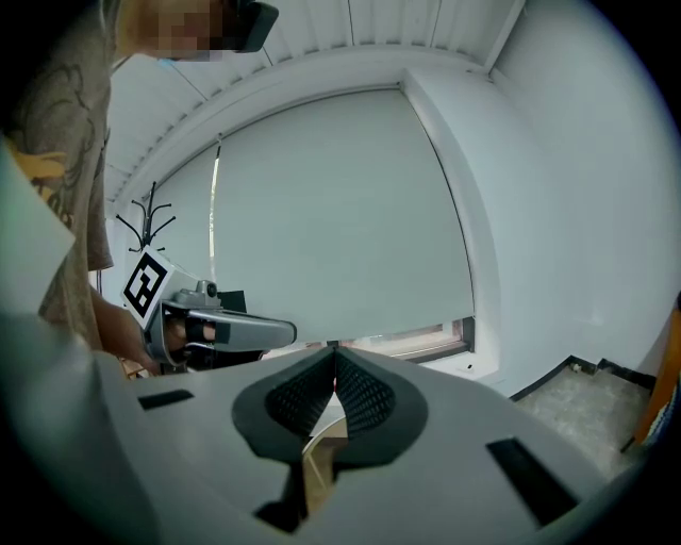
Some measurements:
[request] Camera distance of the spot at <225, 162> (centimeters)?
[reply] 109.7 centimeters
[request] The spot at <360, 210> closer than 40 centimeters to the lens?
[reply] no
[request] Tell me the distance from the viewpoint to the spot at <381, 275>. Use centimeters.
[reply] 88.0 centimeters
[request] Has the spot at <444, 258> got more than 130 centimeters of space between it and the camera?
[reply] no
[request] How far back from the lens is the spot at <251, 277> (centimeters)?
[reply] 99.7 centimeters
